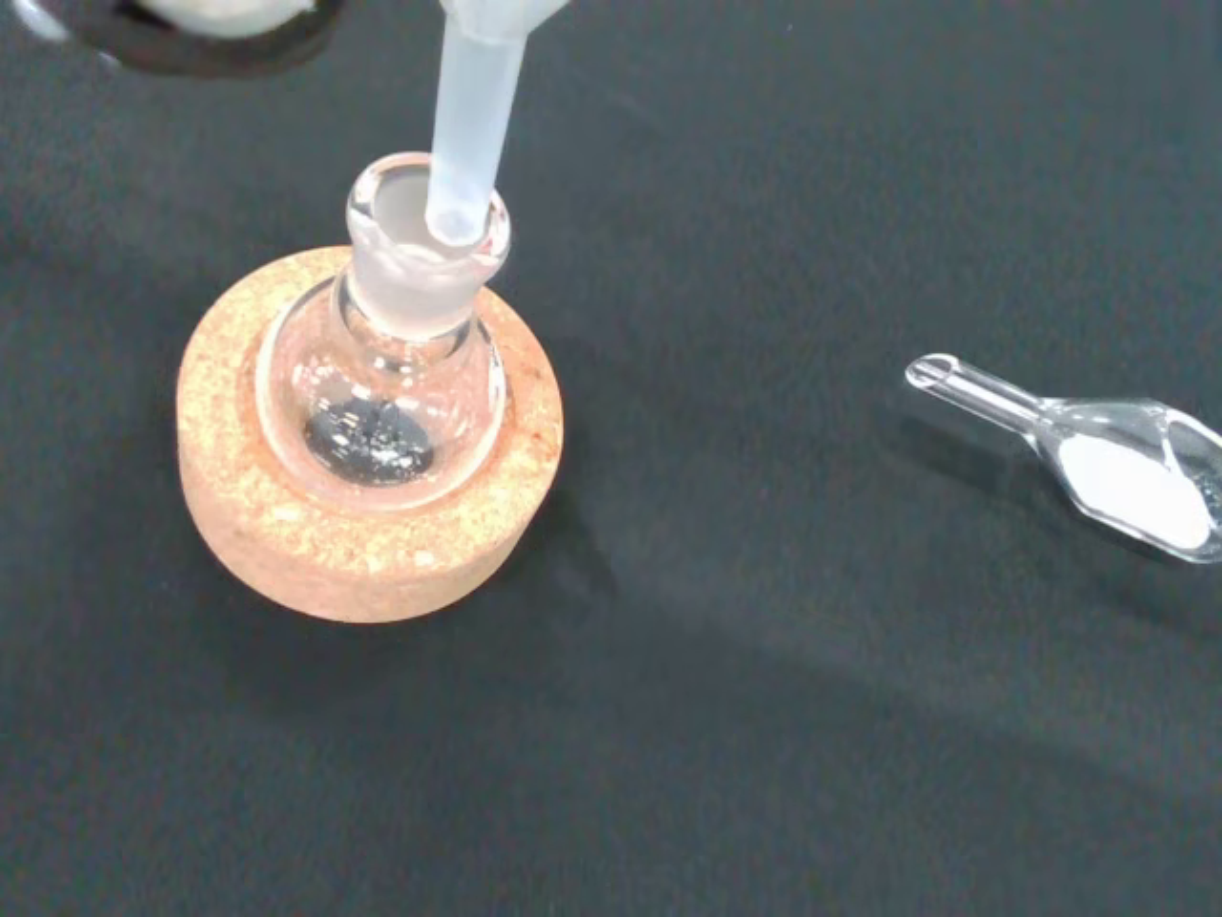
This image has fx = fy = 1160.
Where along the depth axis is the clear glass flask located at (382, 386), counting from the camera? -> approximately 8.8 in
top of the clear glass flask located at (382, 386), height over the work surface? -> approximately 3.5 in
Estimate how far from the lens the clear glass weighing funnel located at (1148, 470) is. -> approximately 12.9 in
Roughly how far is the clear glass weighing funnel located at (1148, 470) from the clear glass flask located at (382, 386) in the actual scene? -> approximately 8.7 in
